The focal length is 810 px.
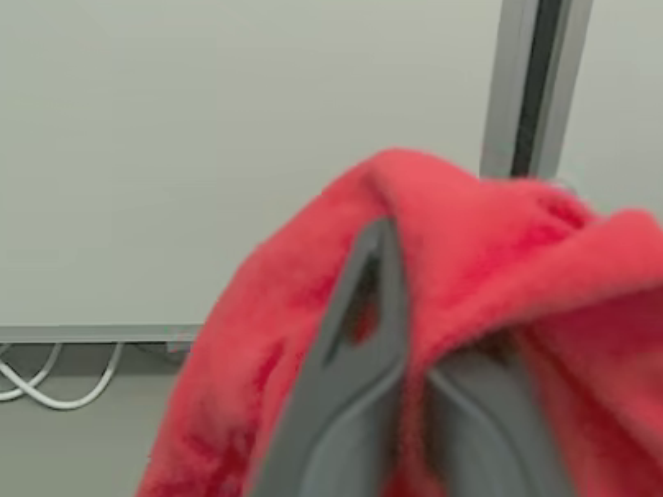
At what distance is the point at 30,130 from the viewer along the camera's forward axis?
685 millimetres

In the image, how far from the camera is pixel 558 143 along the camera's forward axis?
708mm

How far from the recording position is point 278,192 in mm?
724

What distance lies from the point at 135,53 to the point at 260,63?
0.098 metres

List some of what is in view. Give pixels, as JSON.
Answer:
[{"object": "red garment", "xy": [658, 405]}]

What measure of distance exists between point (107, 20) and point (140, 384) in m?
0.380

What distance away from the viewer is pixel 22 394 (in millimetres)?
829

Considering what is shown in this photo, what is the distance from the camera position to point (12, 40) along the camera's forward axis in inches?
25.30

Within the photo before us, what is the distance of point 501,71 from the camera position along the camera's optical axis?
2.187 feet

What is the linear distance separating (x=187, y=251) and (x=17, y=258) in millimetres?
149

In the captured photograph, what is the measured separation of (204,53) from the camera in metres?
0.652

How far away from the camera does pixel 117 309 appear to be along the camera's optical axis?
0.787m

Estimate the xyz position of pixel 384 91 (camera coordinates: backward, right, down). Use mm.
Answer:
(-674, 45, -134)

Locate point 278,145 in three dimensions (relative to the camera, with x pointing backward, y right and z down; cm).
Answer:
(-69.9, -4.6, -9.0)
